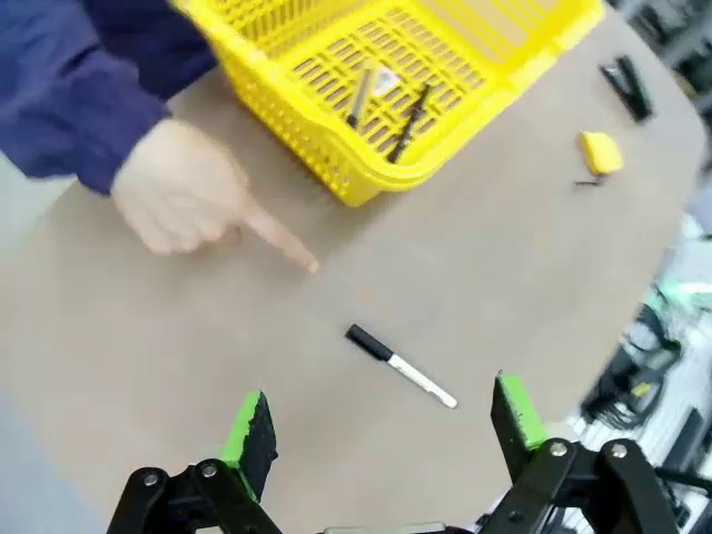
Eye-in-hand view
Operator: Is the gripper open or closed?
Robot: The gripper is open, with its two jaws spread wide apart.
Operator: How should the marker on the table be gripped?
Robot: Gently, across the middle of its barrel.
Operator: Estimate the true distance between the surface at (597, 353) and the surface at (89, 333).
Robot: approx. 60.1 centimetres
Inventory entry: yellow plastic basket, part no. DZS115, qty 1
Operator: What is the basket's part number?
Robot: The basket's part number is DZS115.
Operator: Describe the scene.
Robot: A yellow plastic basket with a few pen-like items inside sits on a light brown table, and a hand in a dark blue sleeve points toward the table. A black and white marker lies in front of the gripper, while a small yellow object and a black item rest near the table's right edge. Cables and other clutter are visible beyond the table.
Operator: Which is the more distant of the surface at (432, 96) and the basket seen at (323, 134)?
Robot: the surface at (432, 96)
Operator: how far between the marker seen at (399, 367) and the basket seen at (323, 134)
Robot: approx. 25.0 centimetres
